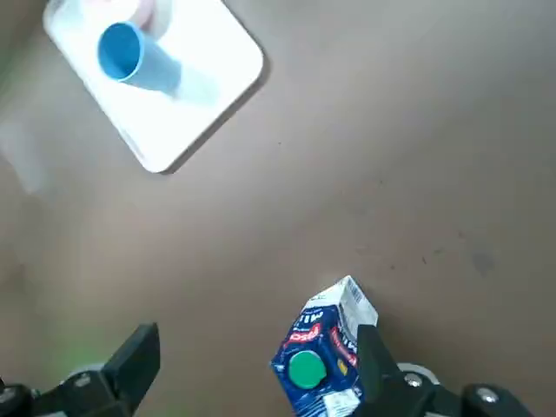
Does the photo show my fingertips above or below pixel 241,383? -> Above.
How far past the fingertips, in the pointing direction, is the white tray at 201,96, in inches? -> 15.4 in.
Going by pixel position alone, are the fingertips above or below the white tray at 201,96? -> Below.
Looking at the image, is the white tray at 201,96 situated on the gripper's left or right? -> left
